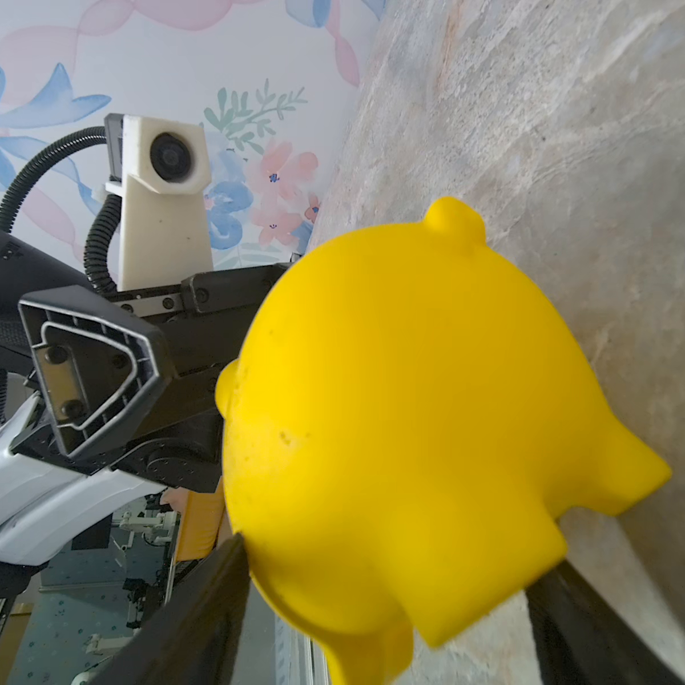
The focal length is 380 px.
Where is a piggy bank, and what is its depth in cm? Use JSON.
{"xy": [387, 315], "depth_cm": 8.4}
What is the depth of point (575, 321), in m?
0.130
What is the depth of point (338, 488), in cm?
7.7
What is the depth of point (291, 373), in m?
0.084
